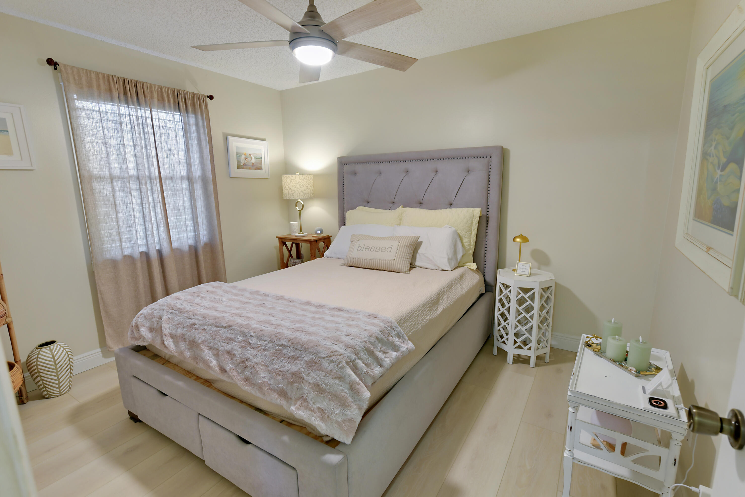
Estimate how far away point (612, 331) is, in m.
1.667
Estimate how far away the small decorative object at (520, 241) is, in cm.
276.9
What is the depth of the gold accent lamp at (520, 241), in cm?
276.9
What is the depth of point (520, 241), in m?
2.711
